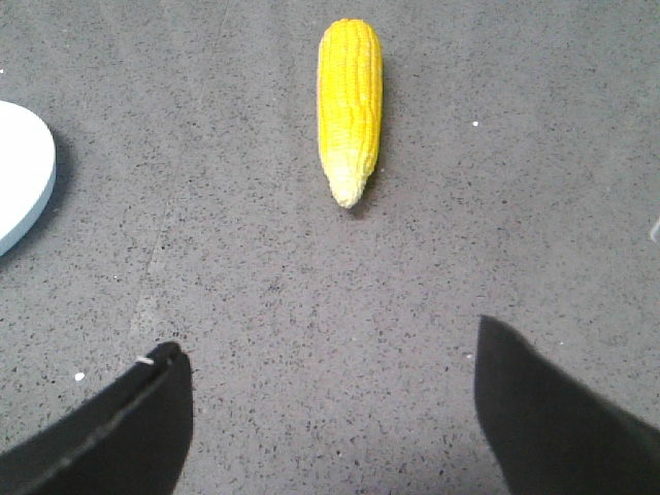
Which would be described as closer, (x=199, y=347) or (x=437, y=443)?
(x=437, y=443)

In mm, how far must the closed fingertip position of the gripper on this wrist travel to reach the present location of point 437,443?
170

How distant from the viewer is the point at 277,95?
0.43 m

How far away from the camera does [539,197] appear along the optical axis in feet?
1.16

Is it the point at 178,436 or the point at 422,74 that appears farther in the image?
the point at 422,74

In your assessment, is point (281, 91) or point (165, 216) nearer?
point (165, 216)

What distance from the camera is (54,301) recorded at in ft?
1.04

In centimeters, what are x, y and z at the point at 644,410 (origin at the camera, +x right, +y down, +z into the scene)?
(16.4, 9.1, 26.5)

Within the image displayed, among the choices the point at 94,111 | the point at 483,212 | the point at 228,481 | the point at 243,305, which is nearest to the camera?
the point at 228,481

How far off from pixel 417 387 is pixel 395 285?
6.5 centimetres

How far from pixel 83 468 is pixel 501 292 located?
0.28m

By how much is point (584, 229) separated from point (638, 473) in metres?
0.30

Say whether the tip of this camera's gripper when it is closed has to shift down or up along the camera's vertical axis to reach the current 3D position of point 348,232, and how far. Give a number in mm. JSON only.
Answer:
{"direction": "up", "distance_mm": 34}

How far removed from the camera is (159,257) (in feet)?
1.10

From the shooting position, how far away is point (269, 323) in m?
0.30

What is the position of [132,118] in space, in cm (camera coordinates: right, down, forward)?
(-16.0, -9.7, 42.1)

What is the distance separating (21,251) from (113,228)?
61 mm

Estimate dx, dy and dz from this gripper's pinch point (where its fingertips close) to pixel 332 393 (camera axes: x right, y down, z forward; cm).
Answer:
(0.0, 5.4, 16.1)

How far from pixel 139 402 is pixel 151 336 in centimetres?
22.7

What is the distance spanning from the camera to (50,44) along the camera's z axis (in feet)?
1.60

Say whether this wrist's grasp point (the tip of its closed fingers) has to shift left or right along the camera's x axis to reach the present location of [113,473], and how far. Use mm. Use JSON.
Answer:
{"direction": "left", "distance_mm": 36}

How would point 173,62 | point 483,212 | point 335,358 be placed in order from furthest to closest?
point 173,62, point 483,212, point 335,358

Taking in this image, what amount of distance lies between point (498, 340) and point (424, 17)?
17.97 inches

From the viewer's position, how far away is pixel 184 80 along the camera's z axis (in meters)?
0.45

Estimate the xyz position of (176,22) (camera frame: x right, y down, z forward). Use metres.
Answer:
(-0.148, -0.210, 0.505)

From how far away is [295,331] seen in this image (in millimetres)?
300

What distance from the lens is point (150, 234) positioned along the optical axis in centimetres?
34.7
